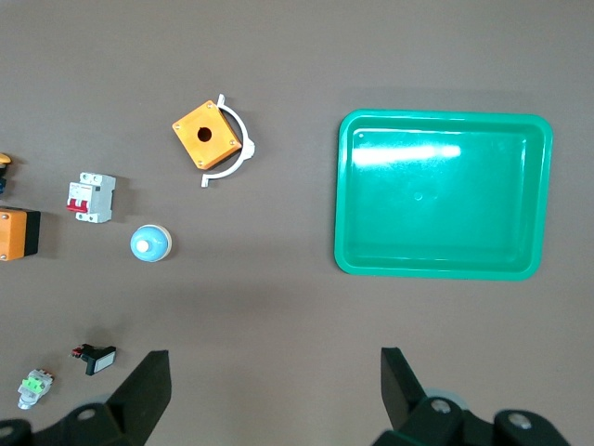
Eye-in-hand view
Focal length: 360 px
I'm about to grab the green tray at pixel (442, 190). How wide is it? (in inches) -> 13.0 in
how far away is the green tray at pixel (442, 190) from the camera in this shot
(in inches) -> 23.2 in
